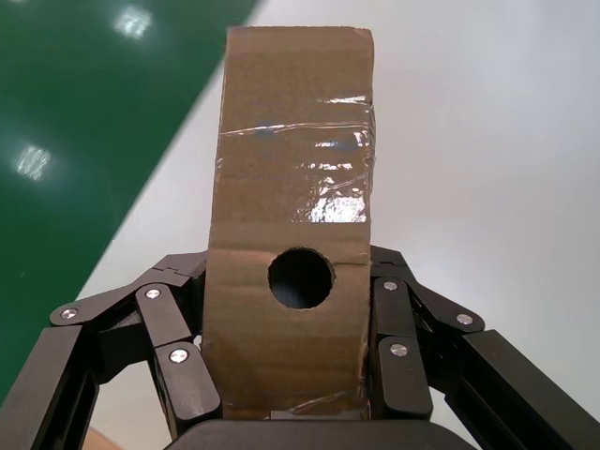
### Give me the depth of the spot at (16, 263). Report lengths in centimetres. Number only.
39.8

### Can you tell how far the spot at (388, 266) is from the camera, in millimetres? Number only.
141

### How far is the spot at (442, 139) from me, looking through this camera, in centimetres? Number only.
43.1

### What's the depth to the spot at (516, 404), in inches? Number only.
3.5

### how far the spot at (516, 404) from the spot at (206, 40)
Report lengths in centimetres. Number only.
47.7

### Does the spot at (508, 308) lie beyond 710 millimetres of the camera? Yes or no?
No

